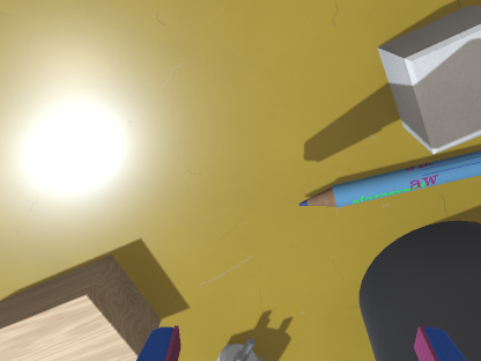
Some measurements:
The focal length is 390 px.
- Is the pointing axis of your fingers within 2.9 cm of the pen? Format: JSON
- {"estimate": false}
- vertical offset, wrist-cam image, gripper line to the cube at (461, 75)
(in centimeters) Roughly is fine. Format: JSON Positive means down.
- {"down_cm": -7}
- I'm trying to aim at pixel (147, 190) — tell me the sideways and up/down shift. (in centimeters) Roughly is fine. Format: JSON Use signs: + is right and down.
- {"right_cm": -7, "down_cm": -1}
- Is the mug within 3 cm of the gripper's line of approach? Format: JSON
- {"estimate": false}
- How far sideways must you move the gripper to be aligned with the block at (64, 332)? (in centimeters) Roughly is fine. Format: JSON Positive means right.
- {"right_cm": -10}
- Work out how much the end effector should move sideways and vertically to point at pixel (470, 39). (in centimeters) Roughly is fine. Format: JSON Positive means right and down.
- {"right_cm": 5, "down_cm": -8}
